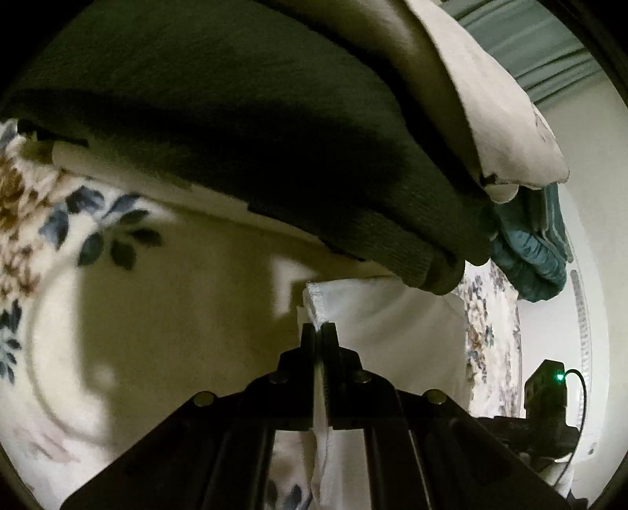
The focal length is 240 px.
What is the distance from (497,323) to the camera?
1.312ft

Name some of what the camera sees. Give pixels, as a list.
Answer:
- beige garment (491, 117)
- white cloth (376, 313)
- floral blanket (78, 220)
- teal garment (529, 255)
- dark green garment (243, 130)

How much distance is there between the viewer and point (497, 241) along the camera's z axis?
41.5 cm

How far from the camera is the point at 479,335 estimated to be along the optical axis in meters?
0.31

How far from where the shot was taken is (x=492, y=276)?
0.44 m

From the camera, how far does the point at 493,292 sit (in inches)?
16.30
